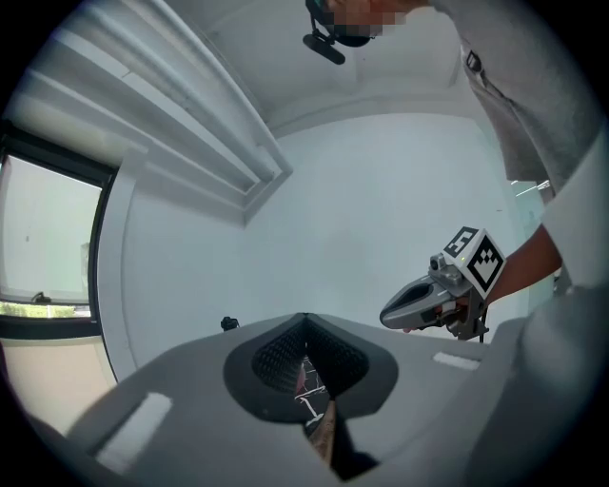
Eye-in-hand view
Give the range difference of the spot at (251, 265) relative to the spot at (437, 203).
=> 0.507 m
Give the range difference of the spot at (257, 283) relative to the spot at (363, 197).
=> 0.272 m
Any idea how far the spot at (257, 283) is from the spot at (384, 121)?
=> 1.730 m
What's the camera depth reading for the spot at (384, 121)?
=> 0.861 m
